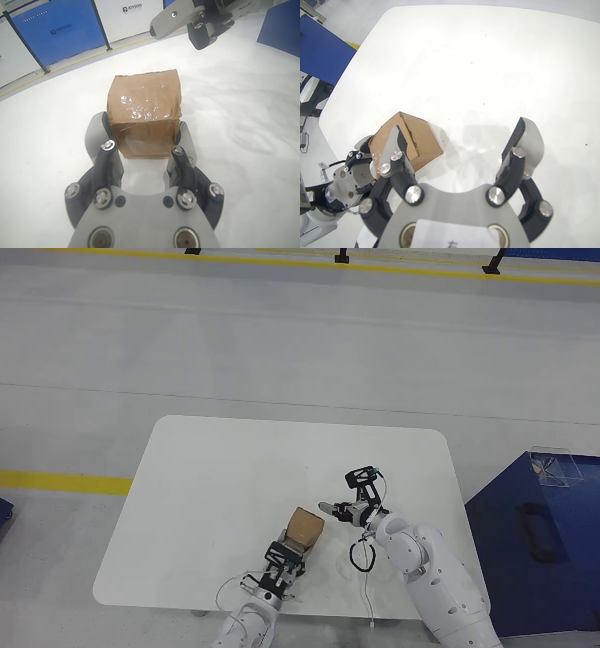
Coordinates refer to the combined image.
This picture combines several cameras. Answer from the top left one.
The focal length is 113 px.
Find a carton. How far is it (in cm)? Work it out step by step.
Pixel: (144, 103)
Endpoints: (108, 118), (181, 112)
Apparent span = √((181 - 108)² + (118 - 112)²) = 73 px
Actual span ≈ 6.8 cm
Depth = focal length × actual span / apparent span = 113 × 6.8 / 73 = 10.5 cm
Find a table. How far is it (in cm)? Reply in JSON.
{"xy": [234, 117], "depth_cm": 17.4}
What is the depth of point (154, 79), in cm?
11.7
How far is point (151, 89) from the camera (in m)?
0.112
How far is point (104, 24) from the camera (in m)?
2.187
